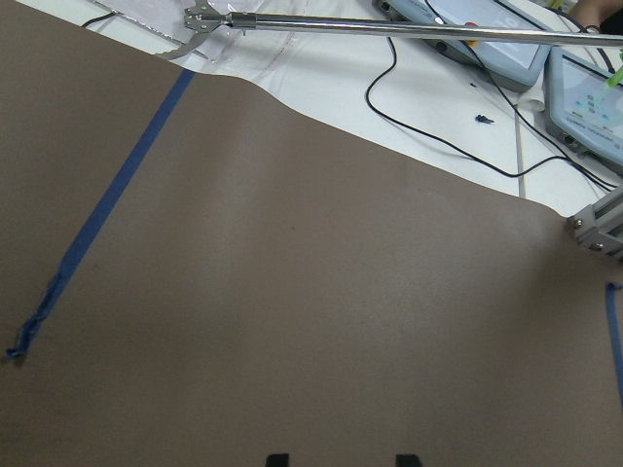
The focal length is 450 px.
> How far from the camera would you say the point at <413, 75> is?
652 mm
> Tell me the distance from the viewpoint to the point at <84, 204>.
287 mm
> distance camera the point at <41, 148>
298 mm
